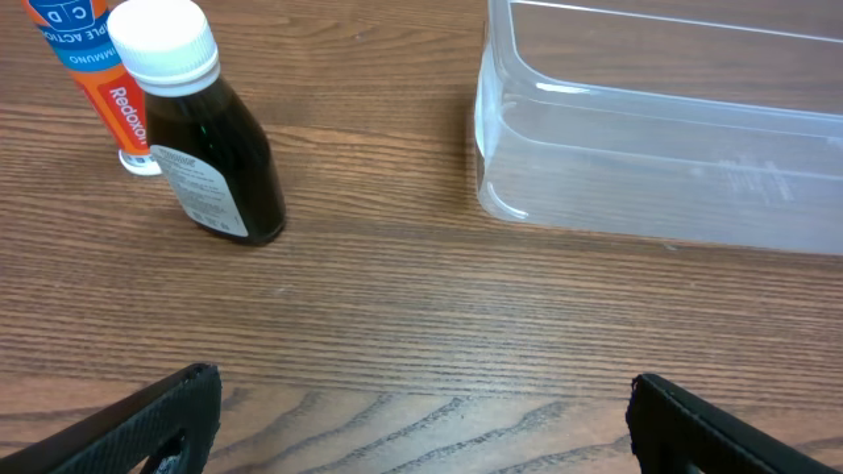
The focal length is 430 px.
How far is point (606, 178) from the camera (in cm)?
21.1
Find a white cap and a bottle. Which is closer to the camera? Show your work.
White cap: pixel (160, 30), depth ≈ 13.6 cm
Bottle: pixel (208, 144), depth ≈ 16.5 cm
Comparison: 13.6 < 16.5
Closer: white cap
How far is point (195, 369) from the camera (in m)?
0.088
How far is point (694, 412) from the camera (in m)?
0.074
